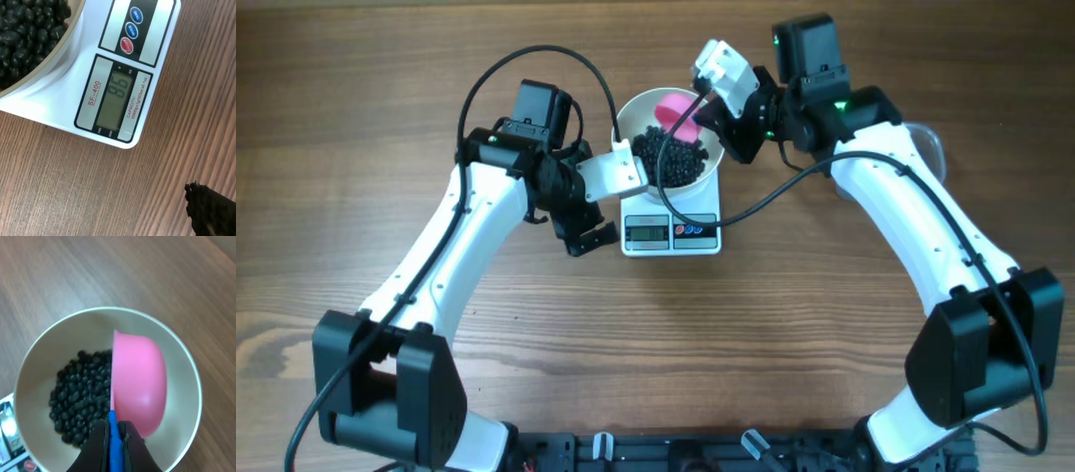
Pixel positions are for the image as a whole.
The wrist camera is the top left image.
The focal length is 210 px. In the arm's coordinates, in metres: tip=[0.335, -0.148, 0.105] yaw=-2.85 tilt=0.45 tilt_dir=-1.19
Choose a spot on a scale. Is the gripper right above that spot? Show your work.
Scale: pixel (113, 98)
Going straight down, the gripper lands at: (98, 151)
Offset right in the picture ≈ 0.013 m
Offset up in the picture ≈ 0.051 m
Picture right, in the arm's axes = (cos(yaw), sin(yaw)) = (cos(-2.85), sin(-2.85)) = (-0.958, -0.287)
Picture up, in the arm's axes = (-sin(yaw), cos(yaw)) = (0.287, -0.958)
Move = offset right · picture right + offset up · picture up = 0.013 · (-0.958, -0.287) + 0.051 · (0.287, -0.958) = (0.002, -0.053) m
New position = tip + move = (0.335, -0.148) + (0.002, -0.053) = (0.337, -0.201) m
Distance to move = √(0.002² + (-0.053)²) = 0.053 m
Lined up (within 0.02 m)? 0.053 ≥ 0.02, so no
